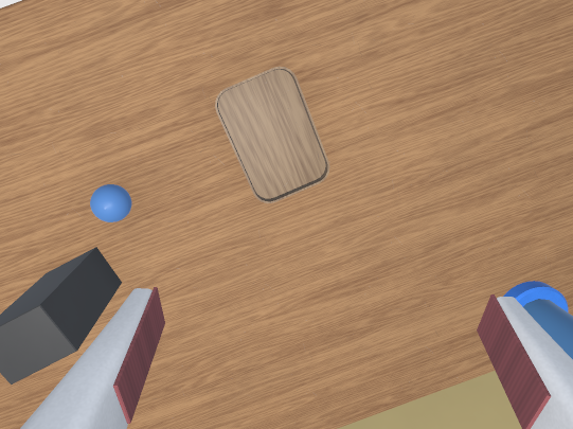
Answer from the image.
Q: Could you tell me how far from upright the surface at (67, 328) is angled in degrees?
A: 1 deg
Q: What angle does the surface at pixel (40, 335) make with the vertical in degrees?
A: 90 deg
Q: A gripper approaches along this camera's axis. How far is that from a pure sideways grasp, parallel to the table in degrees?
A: 73 deg
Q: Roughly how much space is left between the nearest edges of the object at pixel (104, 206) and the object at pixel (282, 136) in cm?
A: 11.9 cm
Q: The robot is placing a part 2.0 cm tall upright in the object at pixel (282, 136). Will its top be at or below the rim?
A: no
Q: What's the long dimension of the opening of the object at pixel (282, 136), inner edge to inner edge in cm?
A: 12.5 cm
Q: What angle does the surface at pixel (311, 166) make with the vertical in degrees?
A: 90 deg
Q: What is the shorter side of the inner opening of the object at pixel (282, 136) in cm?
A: 8.5 cm
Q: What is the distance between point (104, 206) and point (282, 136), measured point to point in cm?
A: 19.6 cm
